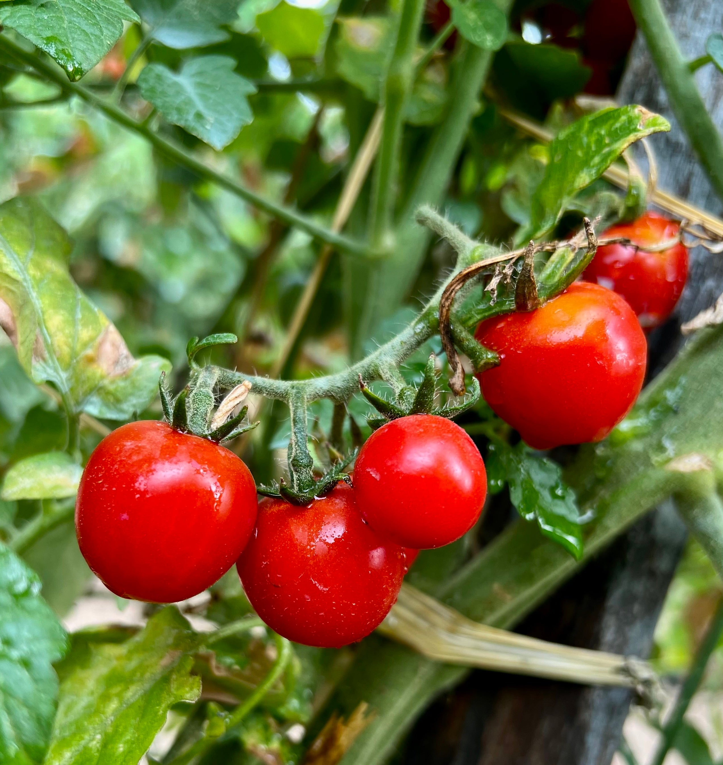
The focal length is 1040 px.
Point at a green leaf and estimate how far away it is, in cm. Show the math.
Location: (584, 160)
Edges: (516, 238), (638, 106)
Size in pixels = sqrt((638 - 516)**2 + (238 - 106)**2) = 180 px
Actual size ~ 3.3 cm
Distance = focal length * actual size / size in pixels = 1040 * 3.3 / 180 = 19.1 cm
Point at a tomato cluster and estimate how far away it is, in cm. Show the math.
Location: (397, 470)
Edges: (112, 590), (677, 296)
Size in pixels = sqrt((677 - 112)**2 + (590 - 296)**2) = 637 px
Actual size ~ 10.8 cm
Distance = focal length * actual size / size in pixels = 1040 * 10.8 / 637 = 17.6 cm
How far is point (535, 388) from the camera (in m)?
0.18
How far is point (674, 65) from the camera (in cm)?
22.6
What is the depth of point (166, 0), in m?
0.24
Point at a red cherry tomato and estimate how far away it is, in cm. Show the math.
Location: (162, 512)
Edges: (76, 532), (255, 490)
Size in pixels = sqrt((255 - 76)**2 + (532 - 490)**2) = 184 px
Actual size ~ 3.0 cm
Distance = focal length * actual size / size in pixels = 1040 * 3.0 / 184 = 17.0 cm
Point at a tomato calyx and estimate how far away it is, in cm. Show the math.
Location: (417, 399)
Edges: (371, 404), (479, 392)
Size in pixels = sqrt((479 - 371)**2 + (404 - 392)**2) = 109 px
Actual size ~ 1.9 cm
Distance = focal length * actual size / size in pixels = 1040 * 1.9 / 109 = 18.1 cm
